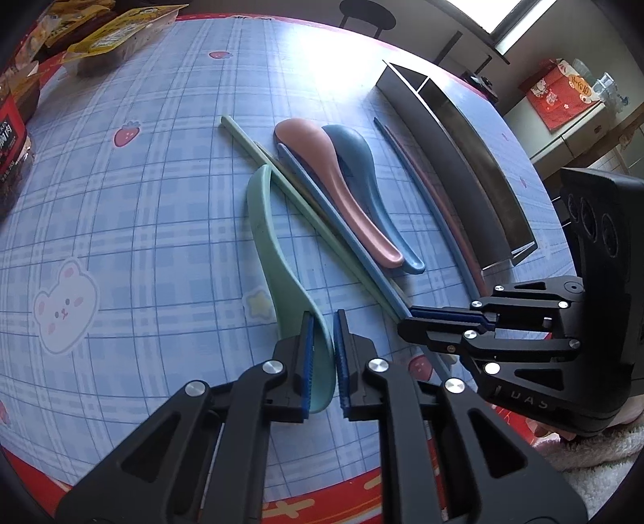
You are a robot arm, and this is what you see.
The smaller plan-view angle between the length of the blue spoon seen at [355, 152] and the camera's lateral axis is 67°.
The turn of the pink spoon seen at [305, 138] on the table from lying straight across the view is 53°.
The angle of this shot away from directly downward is 27°.
